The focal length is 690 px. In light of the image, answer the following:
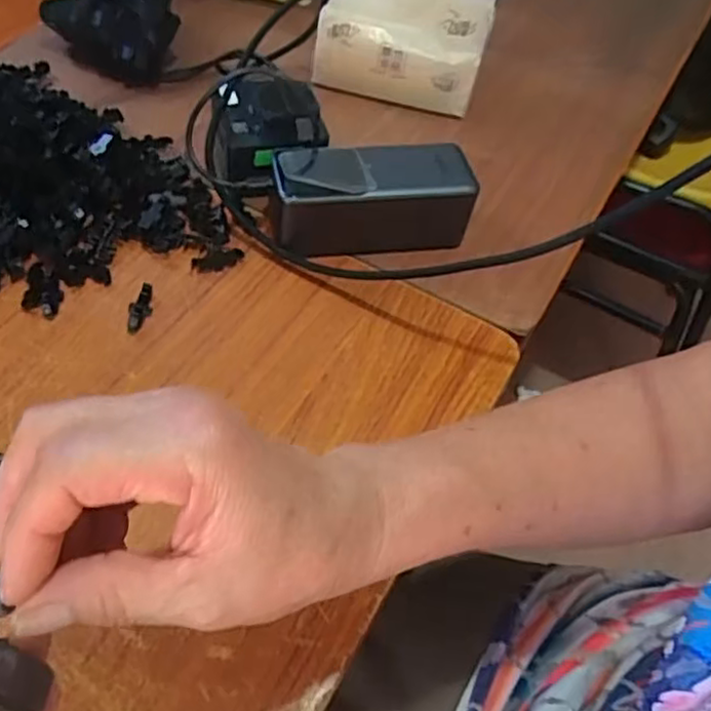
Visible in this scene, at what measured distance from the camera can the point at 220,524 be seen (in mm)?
206

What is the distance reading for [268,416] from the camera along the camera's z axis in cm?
38.3

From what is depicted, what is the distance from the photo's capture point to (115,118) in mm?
513

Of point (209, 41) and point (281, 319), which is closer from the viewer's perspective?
point (281, 319)

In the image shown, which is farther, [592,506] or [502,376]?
[502,376]

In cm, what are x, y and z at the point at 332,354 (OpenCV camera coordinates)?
(-1.5, -0.1, 41.8)

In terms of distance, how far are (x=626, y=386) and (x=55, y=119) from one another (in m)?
0.399

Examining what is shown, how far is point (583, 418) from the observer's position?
1.006ft

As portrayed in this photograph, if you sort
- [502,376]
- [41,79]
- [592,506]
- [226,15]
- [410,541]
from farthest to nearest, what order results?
[226,15] → [41,79] → [502,376] → [592,506] → [410,541]

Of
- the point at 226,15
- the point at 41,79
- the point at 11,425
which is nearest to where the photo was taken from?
the point at 11,425

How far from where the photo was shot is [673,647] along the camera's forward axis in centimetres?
26.2

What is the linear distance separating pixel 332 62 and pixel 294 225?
0.184m

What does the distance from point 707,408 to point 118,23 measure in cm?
49.2

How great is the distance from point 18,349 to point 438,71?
38.1cm

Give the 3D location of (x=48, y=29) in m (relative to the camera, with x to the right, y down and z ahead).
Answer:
(-0.266, -0.283, 0.571)

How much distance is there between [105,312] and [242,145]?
14.6cm

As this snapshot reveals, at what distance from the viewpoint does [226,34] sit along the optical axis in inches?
25.40

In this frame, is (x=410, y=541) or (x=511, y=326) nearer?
(x=410, y=541)

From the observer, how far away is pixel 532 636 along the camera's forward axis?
41.5cm

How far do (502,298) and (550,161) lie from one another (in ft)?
0.549

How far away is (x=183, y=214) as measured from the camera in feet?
1.537

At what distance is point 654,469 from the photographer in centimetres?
30.7

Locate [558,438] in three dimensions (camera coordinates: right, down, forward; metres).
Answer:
(0.082, 0.034, 0.296)
